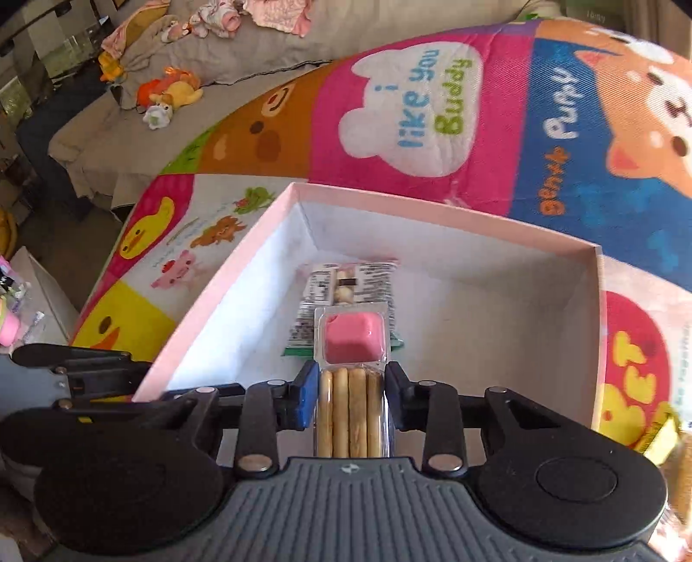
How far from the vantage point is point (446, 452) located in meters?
0.06

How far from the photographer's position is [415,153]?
0.25m

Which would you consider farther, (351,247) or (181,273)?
(181,273)

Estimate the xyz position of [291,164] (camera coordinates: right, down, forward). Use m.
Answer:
(-0.062, -0.135, 0.318)

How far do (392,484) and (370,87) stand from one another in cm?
30.1

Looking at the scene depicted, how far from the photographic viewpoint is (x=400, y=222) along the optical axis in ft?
0.62

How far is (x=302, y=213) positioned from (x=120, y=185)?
0.99m

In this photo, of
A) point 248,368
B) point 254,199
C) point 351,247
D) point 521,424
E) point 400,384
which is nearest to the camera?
point 521,424

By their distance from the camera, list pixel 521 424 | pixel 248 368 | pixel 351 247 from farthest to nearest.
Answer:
pixel 351 247, pixel 248 368, pixel 521 424

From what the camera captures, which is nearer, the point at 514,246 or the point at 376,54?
the point at 514,246

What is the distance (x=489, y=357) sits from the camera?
17.8 centimetres

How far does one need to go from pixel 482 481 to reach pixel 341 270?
17.7cm

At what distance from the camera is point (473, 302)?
0.20 metres

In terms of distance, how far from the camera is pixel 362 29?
0.69 m

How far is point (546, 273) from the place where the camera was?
0.539 feet

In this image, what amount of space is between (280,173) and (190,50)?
131.5 cm

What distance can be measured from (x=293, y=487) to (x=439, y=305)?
6.68 inches

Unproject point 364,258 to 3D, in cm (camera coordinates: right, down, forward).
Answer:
(1.0, -2.4, 22.8)

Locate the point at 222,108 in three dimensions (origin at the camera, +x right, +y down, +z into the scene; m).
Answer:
(-0.396, -0.567, 0.825)

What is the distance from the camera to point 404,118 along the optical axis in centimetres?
24.4

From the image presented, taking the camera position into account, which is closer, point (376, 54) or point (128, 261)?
point (376, 54)

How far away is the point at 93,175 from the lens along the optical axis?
1015 millimetres

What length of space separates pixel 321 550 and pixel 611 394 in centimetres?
20.4
